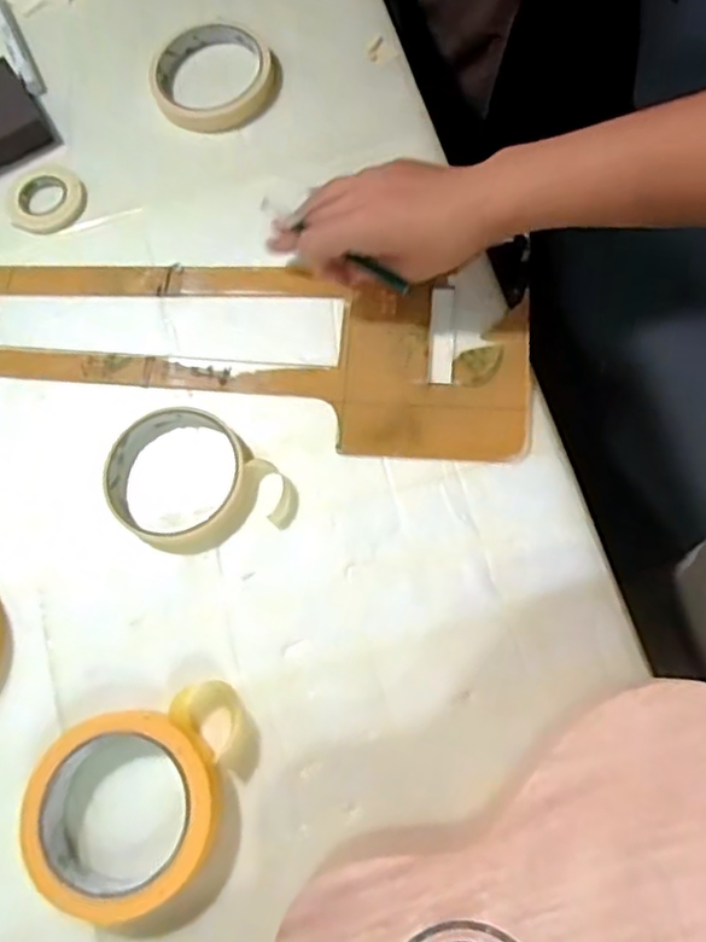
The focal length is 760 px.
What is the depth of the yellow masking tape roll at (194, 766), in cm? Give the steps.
Endpoints: (125, 709), (125, 931)
True size ~ 11.7 cm
Size in the image = 931 - 709 = 222 px
Depth = focal length * true size / size in the image = 760 * 11.7 / 222 = 40.1 cm
